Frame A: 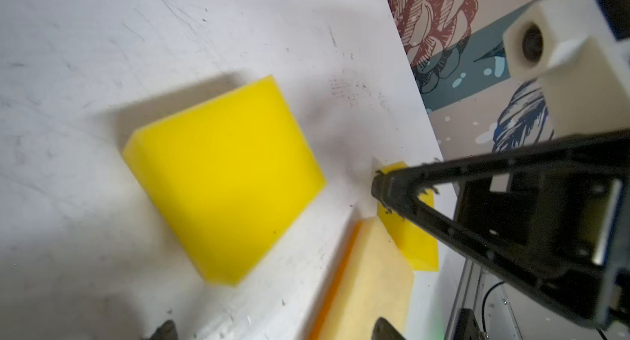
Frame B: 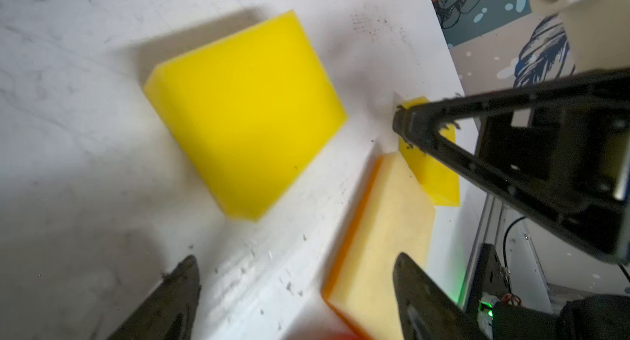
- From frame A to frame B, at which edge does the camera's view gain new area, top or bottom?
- Bottom
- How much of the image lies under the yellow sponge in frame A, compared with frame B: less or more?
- Less
